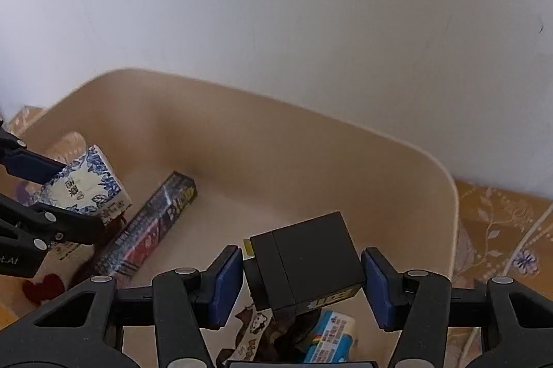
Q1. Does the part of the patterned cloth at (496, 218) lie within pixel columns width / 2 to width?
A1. yes

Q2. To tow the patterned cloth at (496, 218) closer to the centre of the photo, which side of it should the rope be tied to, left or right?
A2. left

